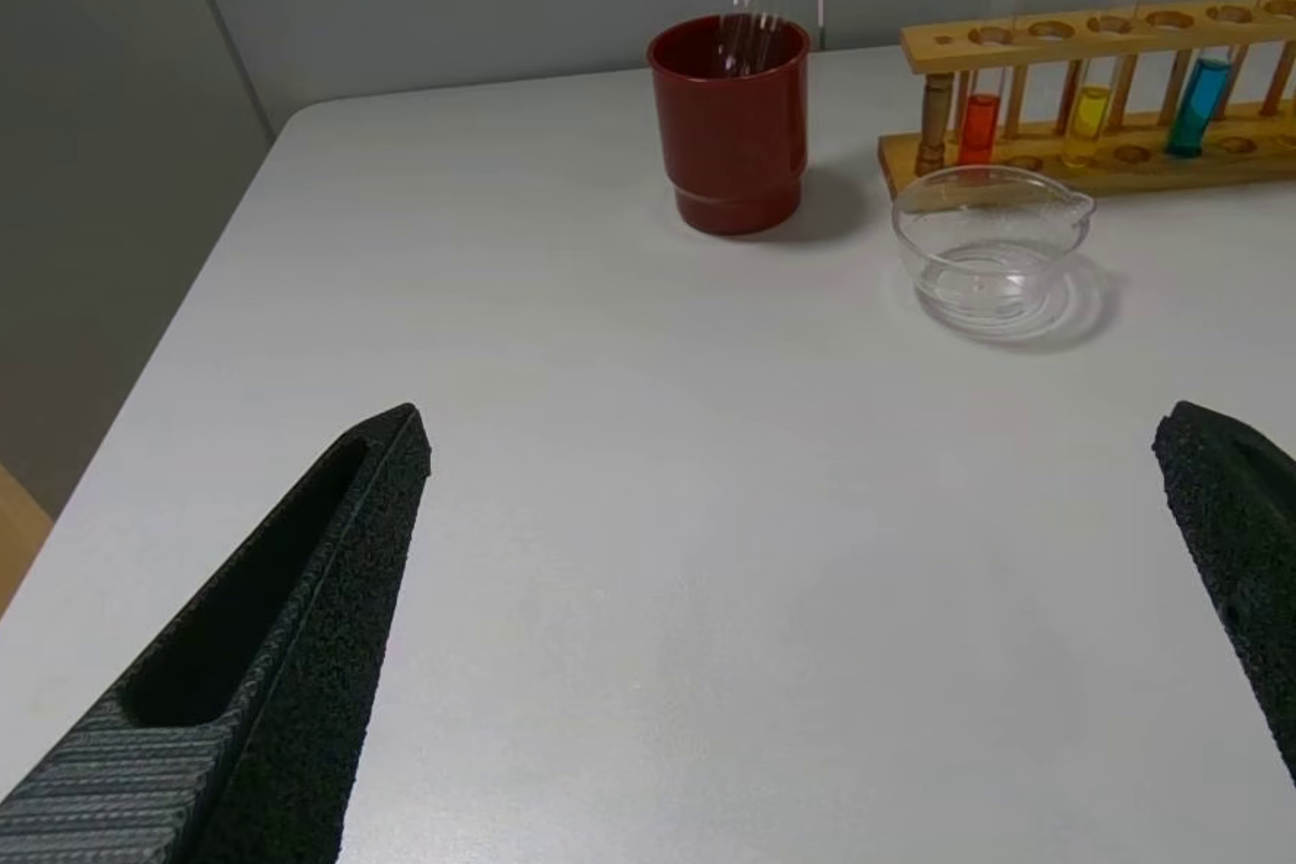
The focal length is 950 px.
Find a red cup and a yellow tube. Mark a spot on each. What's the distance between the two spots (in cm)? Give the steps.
Red cup: pixel (730, 119), depth ~ 45.8 cm
Yellow tube: pixel (1094, 97), depth ~ 49.3 cm
Difference in the image plane ~ 19.3 cm
Depth difference = 49.3 - 45.8 = 3.5 cm
Straight-line distance = sqrt(difference in the image plane**2 + depth difference**2) = sqrt(19.3**2 + 3.5**2) = 19.6 cm
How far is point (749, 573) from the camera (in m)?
0.35
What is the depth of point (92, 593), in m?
0.37
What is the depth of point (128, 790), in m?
0.07
